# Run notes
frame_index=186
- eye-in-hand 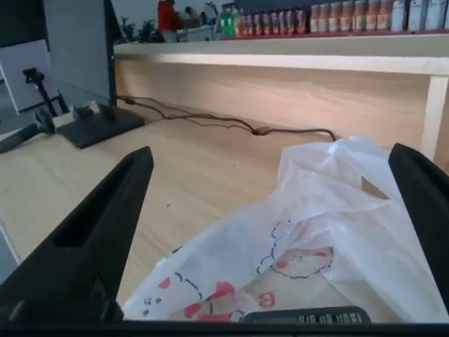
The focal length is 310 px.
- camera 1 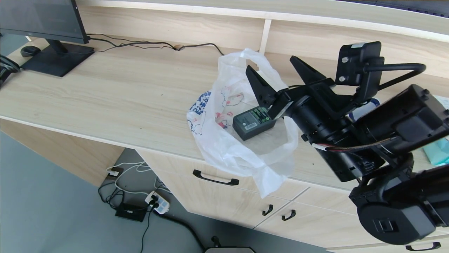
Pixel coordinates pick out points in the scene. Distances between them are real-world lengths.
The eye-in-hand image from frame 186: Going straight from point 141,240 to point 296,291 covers 8.5 inches.
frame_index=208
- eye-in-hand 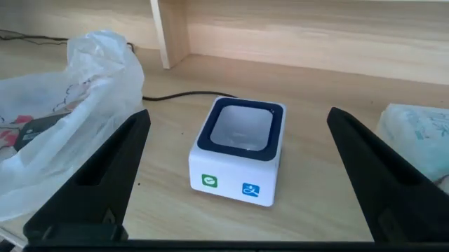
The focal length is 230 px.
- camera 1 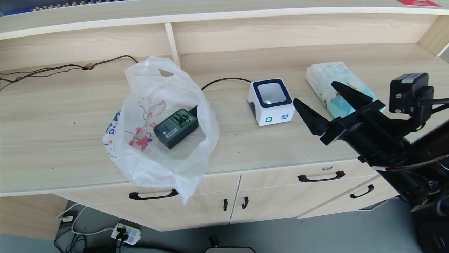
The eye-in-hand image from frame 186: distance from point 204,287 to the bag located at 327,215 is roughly 5.7 inches
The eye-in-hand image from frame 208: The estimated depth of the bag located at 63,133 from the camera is 9.4 inches.
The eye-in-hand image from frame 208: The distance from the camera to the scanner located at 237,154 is 9.3 inches.
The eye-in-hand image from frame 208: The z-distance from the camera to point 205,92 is 17.8 inches.
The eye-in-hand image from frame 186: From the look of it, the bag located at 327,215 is 12.5 inches from the camera.
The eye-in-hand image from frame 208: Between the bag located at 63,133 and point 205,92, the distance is 10.3 inches.
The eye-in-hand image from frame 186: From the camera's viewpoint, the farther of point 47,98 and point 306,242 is point 47,98.
